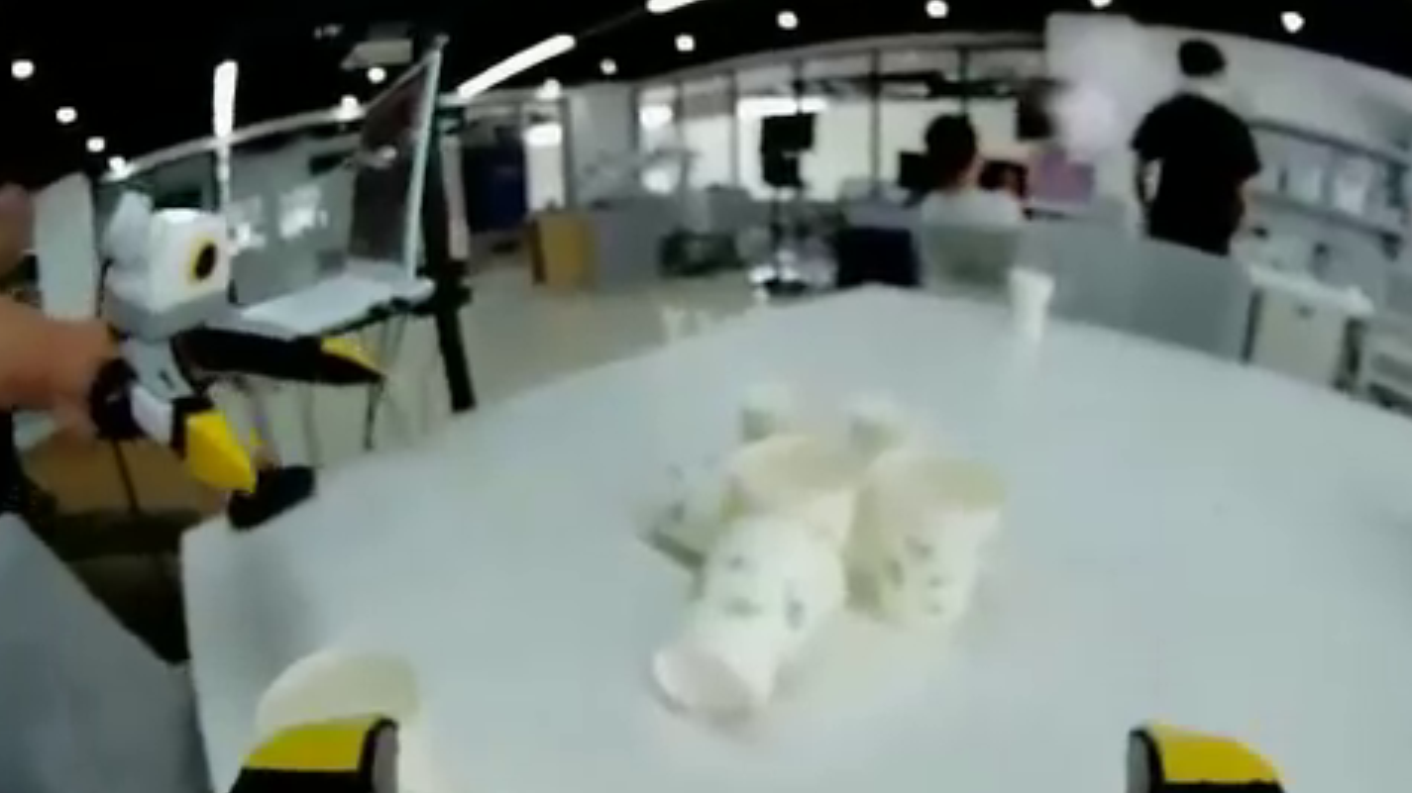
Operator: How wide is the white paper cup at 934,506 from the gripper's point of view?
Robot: 6.7 cm
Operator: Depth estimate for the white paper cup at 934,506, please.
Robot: 29.9 cm
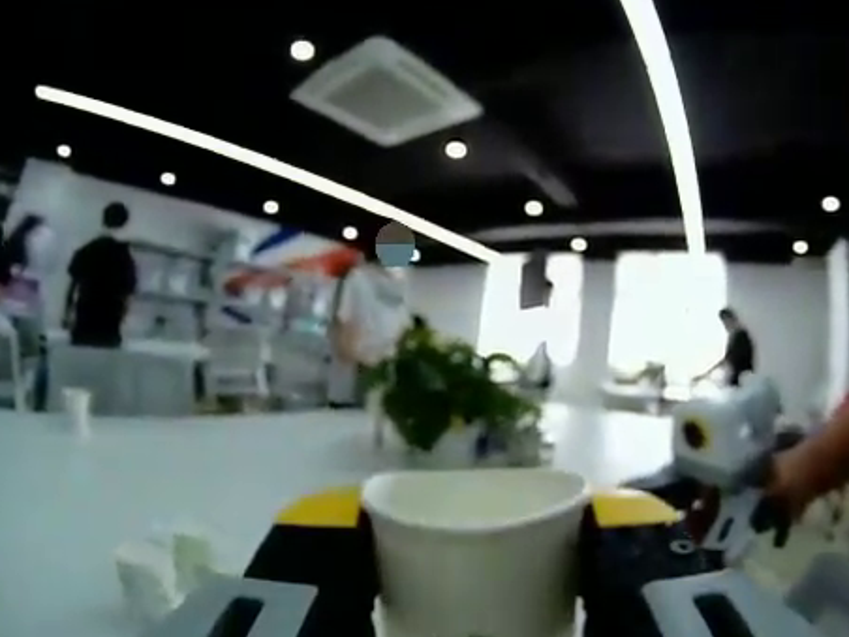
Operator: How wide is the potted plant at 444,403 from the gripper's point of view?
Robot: 25.3 cm
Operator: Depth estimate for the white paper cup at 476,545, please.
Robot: 7.7 cm
